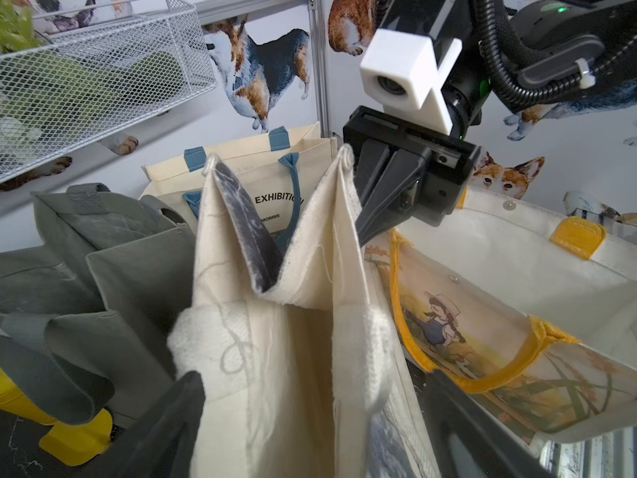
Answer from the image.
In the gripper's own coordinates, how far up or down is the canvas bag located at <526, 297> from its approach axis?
15.0 cm down
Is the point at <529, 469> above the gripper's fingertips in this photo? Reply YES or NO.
NO
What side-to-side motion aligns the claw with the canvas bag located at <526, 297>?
29.0 cm to the right
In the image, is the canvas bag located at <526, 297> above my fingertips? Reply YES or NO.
YES
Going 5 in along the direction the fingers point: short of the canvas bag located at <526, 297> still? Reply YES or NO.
YES
